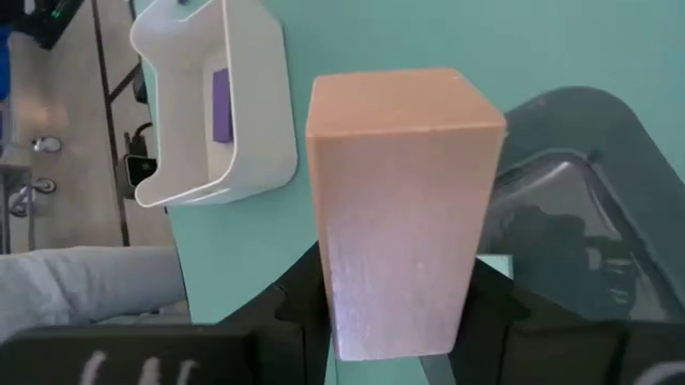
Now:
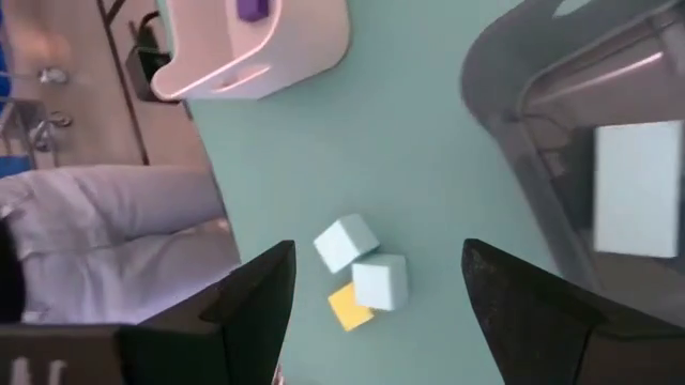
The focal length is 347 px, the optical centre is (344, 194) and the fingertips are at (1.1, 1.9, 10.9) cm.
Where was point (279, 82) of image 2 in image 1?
[243, 194]
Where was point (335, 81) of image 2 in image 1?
[286, 196]
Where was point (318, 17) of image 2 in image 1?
[270, 155]
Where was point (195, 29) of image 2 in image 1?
[177, 148]
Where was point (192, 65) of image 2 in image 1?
[171, 178]
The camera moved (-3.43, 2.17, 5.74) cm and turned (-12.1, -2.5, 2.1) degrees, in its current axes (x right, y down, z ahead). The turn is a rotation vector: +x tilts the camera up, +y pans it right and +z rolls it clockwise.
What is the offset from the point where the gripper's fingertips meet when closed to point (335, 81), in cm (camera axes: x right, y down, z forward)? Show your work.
Same point in image 1: (286, 196)
Lens distortion: small
Corrected for the turn = (286, 196) rotated by (12.1, 2.5, -2.1) degrees = (299, 124)
Disparity in y = 124 - 81 = 43 px
Pixels from centre = 124 - 194 = -70 px
Depth = (focal length * move down - pixels from centre * move ahead) / disparity = (347 * 2.17 - (-70) * 5.74) / 43 = (752.99 - (-401.8)) / 43 = 1154.79 / 43 = 26.9 cm
Right of the camera = (x - centre x) * depth / focal length = (335 - 344) * 26.9 / 347 = -0.7 cm
Down from the camera = (y - centre y) * depth / focal length = (81 - 194) * 26.9 / 347 = -8.8 cm
Offset = (right, down, depth) - fingertips = (-0.7, -8.8, 26.9) - (1.1, 1.9, 10.9) = (-1.8, -10.7, 16.0) cm
Between the fingers? no
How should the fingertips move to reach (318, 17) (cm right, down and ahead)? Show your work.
Same point in image 1: (270, 155)
Lens distortion: small
Corrected for the turn = (270, 155) rotated by (12.1, 2.5, -2.1) degrees = (280, 81)
Disparity in y = 81 - 17 = 64 px
Pixels from centre = 81 - 194 = -113 px
Depth = (focal length * move down - pixels from centre * move ahead) / disparity = (347 * 2.17 - (-113) * 5.74) / 64 = (752.99 - (-648.62)) / 64 = 1401.61 / 64 = 21.9 cm
Right of the camera = (x - centre x) * depth / focal length = (318 - 344) * 21.9 / 347 = -1.6 cm
Down from the camera = (y - centre y) * depth / focal length = (17 - 194) * 21.9 / 347 = -11.2 cm
Offset = (right, down, depth) - fingertips = (-1.6, -11.2, 21.9) - (1.1, 1.9, 10.9) = (-2.7, -13.1, 11.0) cm
Between the fingers? no
